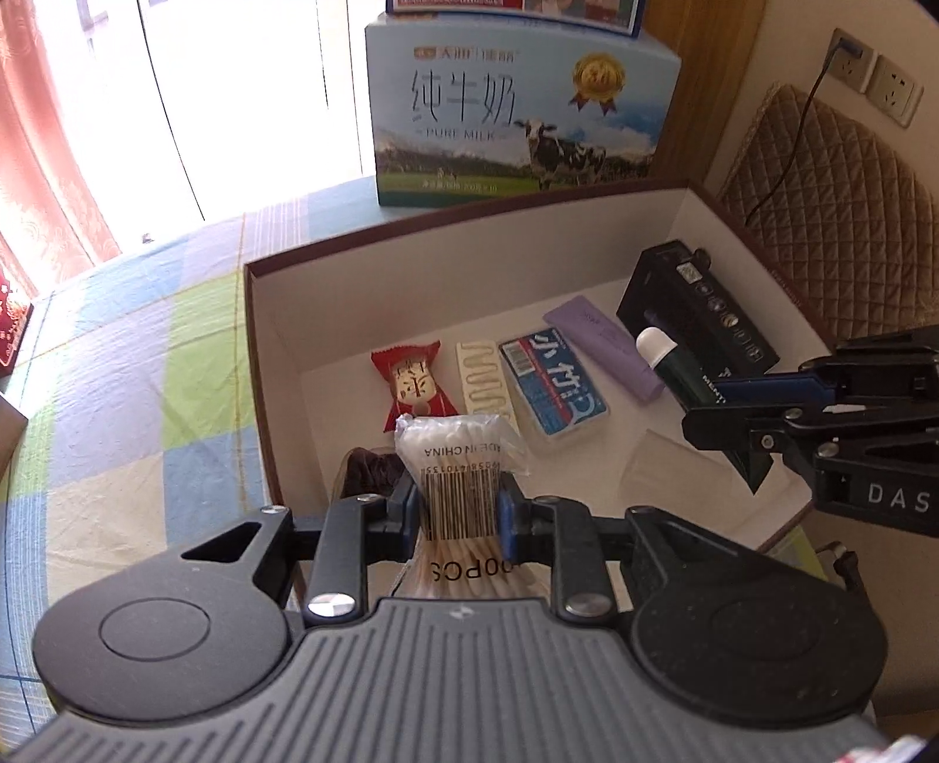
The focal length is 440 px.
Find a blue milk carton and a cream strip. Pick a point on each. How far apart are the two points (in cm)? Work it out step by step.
Blue milk carton: pixel (517, 118), depth ≈ 34.3 cm
Cream strip: pixel (483, 382), depth ≈ 27.4 cm
Difference across the image ≈ 23.7 cm
Depth difference = 34.3 − 27.4 = 6.9 cm
Total distance = √(difference across the image² + depth difference²) = √(23.7² + 6.9²) = 24.7 cm
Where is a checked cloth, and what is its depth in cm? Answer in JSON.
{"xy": [129, 364], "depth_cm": 32.0}
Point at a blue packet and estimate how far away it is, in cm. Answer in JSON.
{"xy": [549, 382], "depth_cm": 29.1}
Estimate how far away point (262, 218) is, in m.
0.431
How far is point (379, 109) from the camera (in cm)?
34.2
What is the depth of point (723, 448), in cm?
14.3
